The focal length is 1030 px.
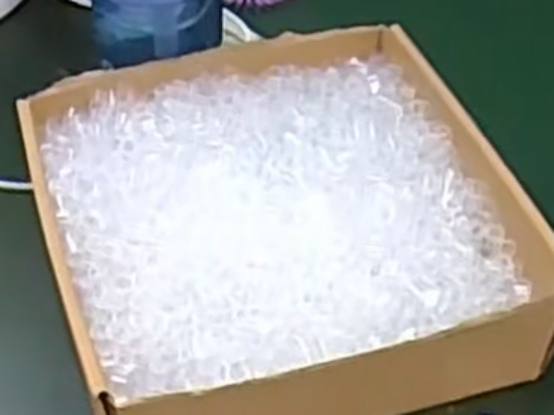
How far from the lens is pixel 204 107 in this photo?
52.9 centimetres

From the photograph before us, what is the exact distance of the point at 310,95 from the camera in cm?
54.0

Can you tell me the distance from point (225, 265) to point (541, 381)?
0.515 ft

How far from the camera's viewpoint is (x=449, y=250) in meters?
0.477

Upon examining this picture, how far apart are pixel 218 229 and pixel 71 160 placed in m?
0.083

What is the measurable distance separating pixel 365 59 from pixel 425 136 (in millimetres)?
72

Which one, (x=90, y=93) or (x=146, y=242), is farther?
(x=90, y=93)

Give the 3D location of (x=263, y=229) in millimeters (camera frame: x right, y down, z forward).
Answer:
(-6, 10, 475)

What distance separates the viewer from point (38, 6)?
68.3 cm

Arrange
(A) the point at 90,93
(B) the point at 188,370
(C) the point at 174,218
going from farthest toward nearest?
(A) the point at 90,93
(C) the point at 174,218
(B) the point at 188,370

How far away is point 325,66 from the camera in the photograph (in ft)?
1.842

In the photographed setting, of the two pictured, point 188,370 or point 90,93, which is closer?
point 188,370

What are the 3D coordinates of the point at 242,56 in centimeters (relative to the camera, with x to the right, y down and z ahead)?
(-1.9, -8.3, 56.3)

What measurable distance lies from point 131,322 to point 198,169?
9.5 centimetres

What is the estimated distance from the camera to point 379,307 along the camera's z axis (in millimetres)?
451

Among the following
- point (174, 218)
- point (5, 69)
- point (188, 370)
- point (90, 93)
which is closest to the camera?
point (188, 370)

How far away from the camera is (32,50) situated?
655 mm

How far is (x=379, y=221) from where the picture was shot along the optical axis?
483mm

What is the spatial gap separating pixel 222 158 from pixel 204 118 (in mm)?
31

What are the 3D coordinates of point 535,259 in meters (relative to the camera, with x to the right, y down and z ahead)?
(0.114, 0.023, 0.468)

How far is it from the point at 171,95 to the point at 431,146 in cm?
13.6

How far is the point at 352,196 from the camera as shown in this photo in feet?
1.617

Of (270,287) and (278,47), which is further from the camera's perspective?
(278,47)
